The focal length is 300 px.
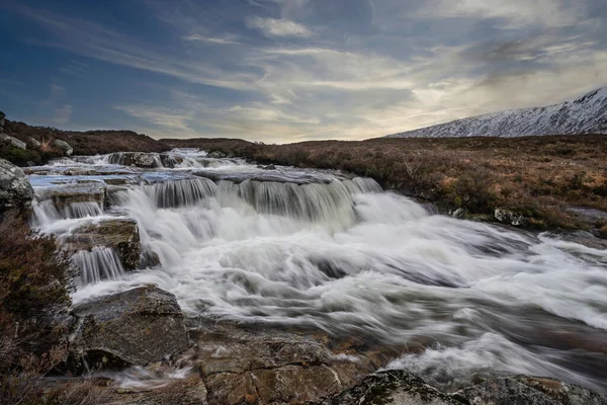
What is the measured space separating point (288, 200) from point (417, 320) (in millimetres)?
7936

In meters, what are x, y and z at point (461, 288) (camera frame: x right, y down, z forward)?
(4.23, 2.29, 8.08)

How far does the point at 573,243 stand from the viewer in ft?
35.2

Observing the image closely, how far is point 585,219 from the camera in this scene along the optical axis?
13.2 meters

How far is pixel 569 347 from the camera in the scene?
5277 mm

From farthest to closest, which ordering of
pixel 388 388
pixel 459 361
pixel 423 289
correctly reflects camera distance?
pixel 423 289, pixel 459 361, pixel 388 388

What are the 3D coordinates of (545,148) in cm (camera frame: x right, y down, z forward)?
(2908, -650, 3625)

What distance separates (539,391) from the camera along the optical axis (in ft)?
10.4

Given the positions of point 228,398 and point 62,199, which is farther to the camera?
point 62,199

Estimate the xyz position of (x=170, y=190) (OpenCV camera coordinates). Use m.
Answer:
(-5.20, -0.45, 11.80)

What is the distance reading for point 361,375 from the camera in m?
3.97

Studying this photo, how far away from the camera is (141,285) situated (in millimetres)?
6098

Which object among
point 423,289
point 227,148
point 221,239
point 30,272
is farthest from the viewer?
point 227,148

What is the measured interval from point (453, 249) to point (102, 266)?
34.2ft

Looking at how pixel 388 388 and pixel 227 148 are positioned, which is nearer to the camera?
pixel 388 388

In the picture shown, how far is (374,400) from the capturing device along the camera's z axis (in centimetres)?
293

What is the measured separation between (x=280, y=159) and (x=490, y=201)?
14.7m

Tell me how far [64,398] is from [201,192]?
34.1 feet

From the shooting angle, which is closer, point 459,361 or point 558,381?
point 558,381

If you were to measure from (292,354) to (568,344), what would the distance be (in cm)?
503

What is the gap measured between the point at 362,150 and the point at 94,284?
22.8 meters

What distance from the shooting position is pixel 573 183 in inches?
679

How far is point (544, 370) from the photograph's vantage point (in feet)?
15.3
